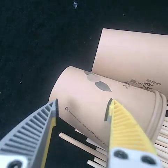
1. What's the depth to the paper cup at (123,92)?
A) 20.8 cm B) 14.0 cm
B) 14.0 cm
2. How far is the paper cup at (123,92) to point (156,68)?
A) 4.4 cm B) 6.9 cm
A) 4.4 cm
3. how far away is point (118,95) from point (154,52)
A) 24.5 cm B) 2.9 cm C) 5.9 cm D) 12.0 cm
C) 5.9 cm
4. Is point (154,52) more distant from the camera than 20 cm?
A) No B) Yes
A) No
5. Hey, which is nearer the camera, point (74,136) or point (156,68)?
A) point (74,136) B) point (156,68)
B) point (156,68)
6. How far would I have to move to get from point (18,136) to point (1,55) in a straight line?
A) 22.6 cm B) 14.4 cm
B) 14.4 cm
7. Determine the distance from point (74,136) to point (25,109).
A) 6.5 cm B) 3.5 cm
A) 6.5 cm
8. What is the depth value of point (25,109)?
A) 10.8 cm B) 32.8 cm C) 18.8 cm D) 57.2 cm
C) 18.8 cm
